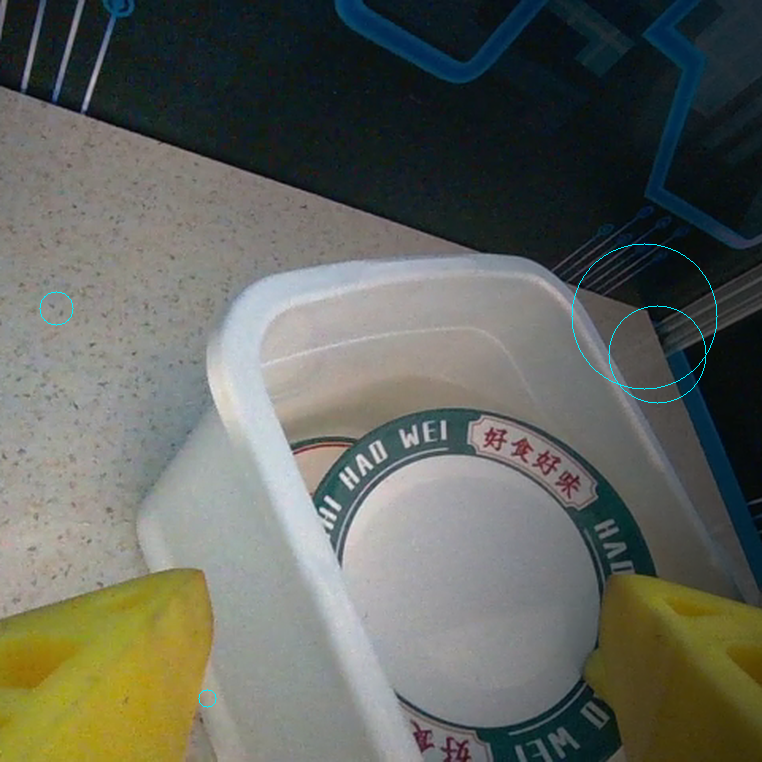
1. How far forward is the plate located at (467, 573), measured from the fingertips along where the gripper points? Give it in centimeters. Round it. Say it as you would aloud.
Sixteen centimetres
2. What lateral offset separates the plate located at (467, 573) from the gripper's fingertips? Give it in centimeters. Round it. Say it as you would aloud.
Three centimetres right
